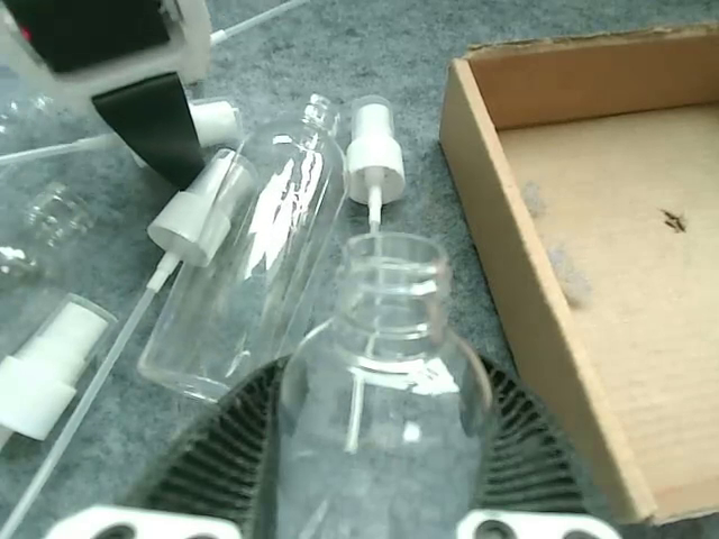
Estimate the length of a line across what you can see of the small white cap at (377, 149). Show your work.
True size ≈ 2.0 cm
Endpoints: (347, 151), (400, 148)
Size in the image = √((400 − 347)² + (151 − 148)²) = 53 px
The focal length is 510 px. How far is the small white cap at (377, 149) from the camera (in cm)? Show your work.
Depth = focal length × true size / size in the image = 510 × 2.0 / 53 = 19.2 cm
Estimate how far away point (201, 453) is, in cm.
8.8
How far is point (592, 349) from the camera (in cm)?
17.9
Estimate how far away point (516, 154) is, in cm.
21.1
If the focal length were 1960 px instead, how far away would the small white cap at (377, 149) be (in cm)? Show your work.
Depth = focal length × true size / size in the image = 1960 × 2.0 / 53 = 74.0 cm
